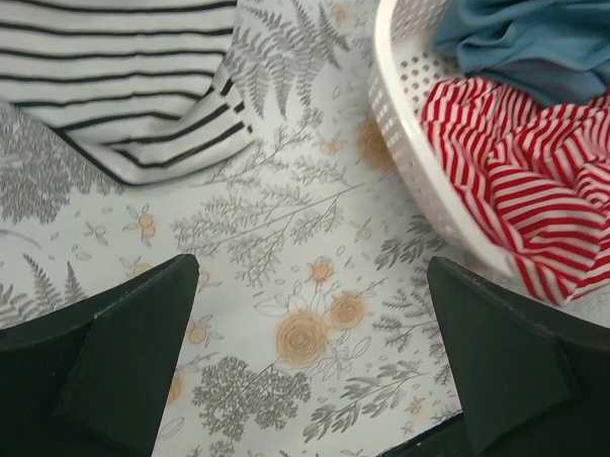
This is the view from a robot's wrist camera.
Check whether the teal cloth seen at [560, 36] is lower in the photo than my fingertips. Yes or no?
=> No
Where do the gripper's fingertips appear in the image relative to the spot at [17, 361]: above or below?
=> Above
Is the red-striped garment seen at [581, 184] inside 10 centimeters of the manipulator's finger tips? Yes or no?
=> No
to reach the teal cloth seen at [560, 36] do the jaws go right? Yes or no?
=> Yes
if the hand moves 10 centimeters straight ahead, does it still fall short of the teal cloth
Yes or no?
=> Yes
